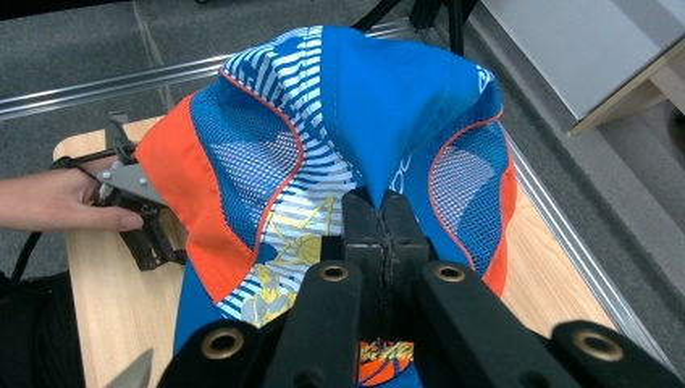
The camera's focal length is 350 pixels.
| further back: the surface at (427, 88) or the surface at (598, 280) | The surface at (598, 280). |
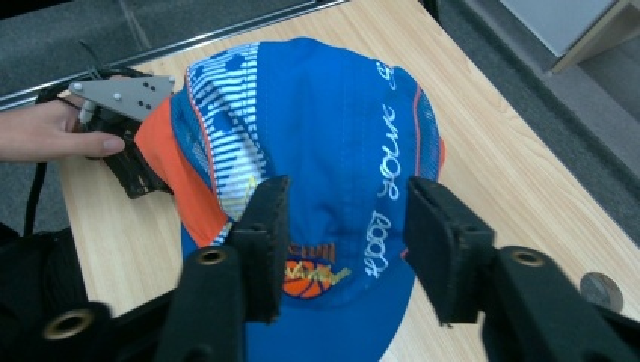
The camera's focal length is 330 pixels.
| further back: the surface at (249, 162) or the surface at (468, 24) | The surface at (468, 24). |
